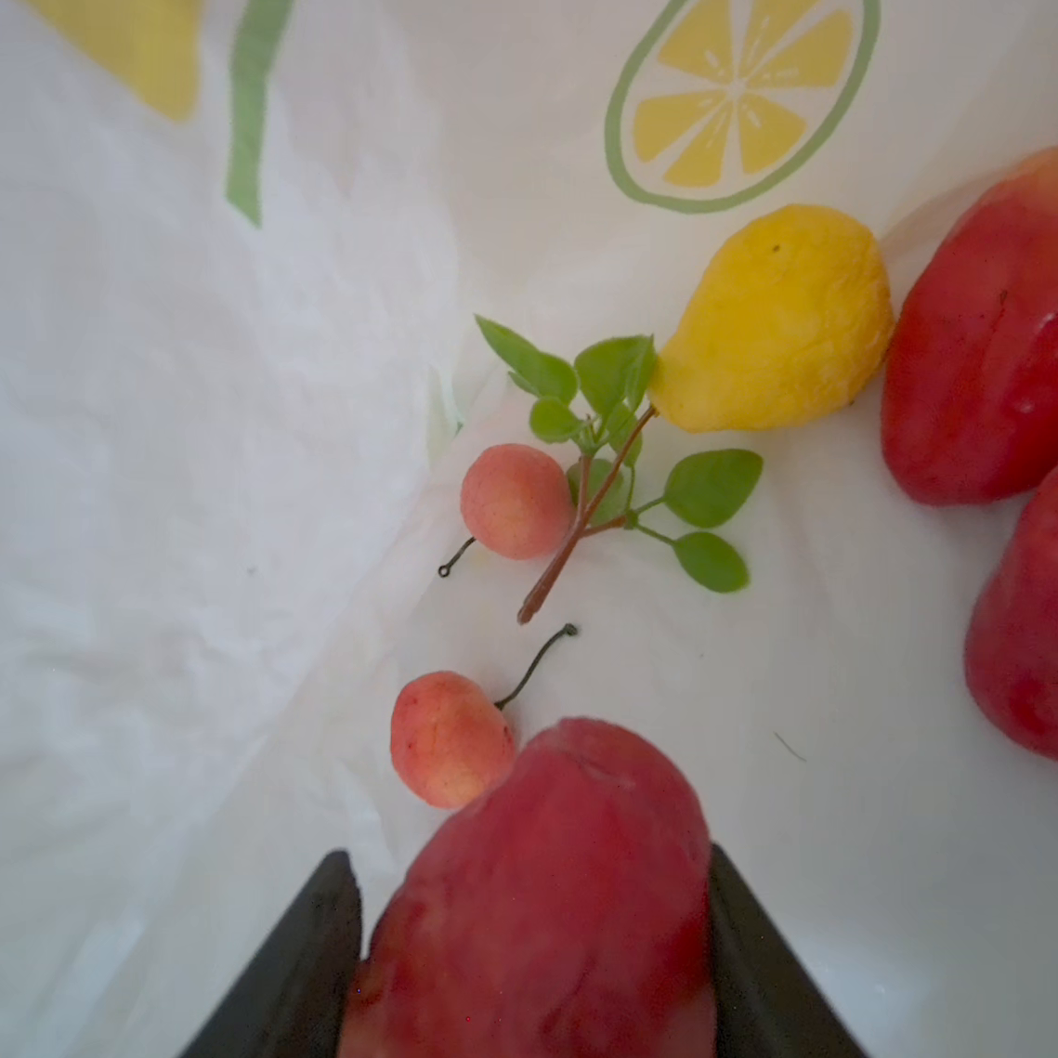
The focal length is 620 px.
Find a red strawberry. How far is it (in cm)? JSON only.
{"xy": [542, 979], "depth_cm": 6.4}
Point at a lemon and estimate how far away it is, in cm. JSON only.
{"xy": [779, 320], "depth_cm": 15.9}
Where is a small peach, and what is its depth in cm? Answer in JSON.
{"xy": [446, 738], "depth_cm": 19.9}
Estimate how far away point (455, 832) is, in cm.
8.2
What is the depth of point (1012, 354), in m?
0.127
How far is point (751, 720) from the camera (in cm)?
17.2
